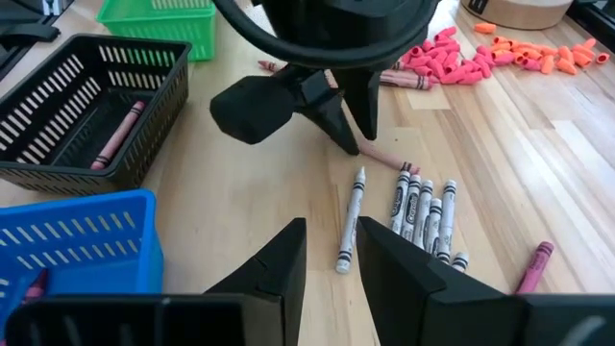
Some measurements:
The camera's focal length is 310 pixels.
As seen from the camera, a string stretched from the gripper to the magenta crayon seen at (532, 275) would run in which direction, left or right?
right
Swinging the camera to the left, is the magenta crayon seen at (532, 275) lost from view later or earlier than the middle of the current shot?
earlier
